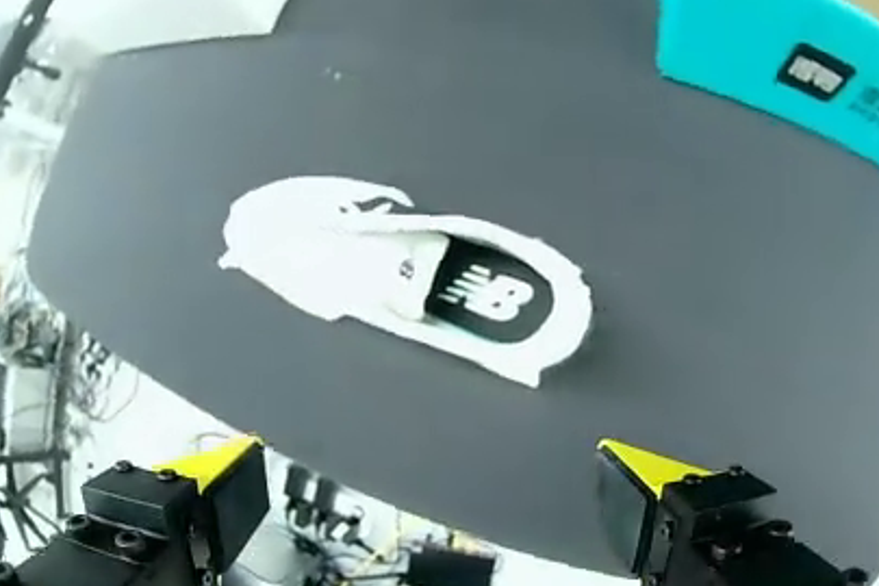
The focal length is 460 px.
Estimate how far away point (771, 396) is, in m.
0.283
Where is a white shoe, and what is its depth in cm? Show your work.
Location: (461, 285)
Edge pixels: (389, 331), (426, 215)
Size in pixels = √((426 − 389)² + (331 − 215)²) = 122 px
Actual size ≈ 7.6 cm
Distance = focal length × actual size / size in pixels = 460 × 7.6 / 122 = 28.7 cm
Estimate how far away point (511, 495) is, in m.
0.323
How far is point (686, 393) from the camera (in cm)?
30.2
